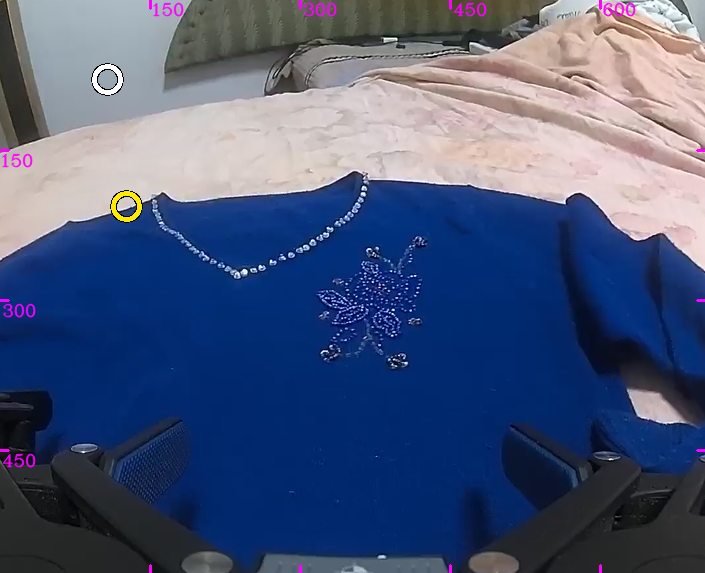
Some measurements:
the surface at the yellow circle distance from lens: 43 centimetres
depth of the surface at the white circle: 130 centimetres
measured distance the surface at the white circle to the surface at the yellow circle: 119 centimetres
